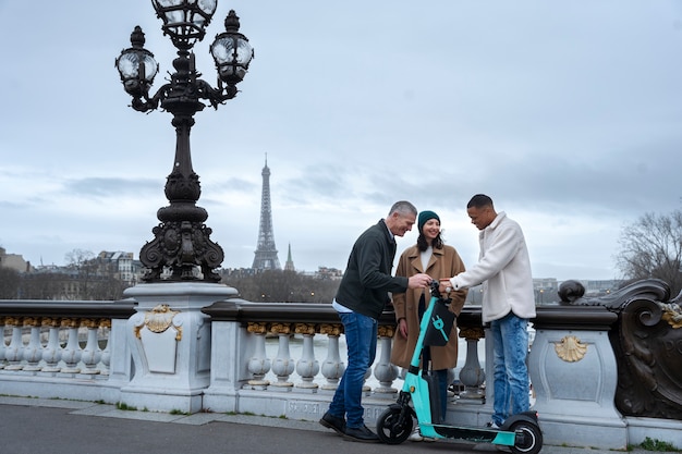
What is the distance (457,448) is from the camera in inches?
218

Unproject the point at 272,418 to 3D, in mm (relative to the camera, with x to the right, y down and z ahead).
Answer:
(-635, 1788, 6660)

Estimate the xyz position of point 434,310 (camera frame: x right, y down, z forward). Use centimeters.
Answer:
(70, 63, 534)

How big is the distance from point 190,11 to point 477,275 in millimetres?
4314

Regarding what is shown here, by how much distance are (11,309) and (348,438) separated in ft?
15.0

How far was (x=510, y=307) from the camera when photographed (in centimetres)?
541

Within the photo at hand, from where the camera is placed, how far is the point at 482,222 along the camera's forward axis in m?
5.70

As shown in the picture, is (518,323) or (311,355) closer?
(518,323)

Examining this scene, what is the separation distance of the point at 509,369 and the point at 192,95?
4.34m

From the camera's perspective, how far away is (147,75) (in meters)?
7.67

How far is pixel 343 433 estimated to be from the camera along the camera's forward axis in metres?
5.89

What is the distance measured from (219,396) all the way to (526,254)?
3.29 metres

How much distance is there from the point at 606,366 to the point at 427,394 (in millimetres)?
1471

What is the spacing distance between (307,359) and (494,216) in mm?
2275

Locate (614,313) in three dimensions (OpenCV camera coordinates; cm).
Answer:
(219, 69, 571)

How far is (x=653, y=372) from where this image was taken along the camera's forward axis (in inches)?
221

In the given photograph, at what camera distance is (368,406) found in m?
6.29

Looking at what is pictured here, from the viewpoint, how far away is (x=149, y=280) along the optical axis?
736cm

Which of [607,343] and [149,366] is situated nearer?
[607,343]

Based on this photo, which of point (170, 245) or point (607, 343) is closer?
point (607, 343)

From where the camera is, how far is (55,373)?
793 centimetres
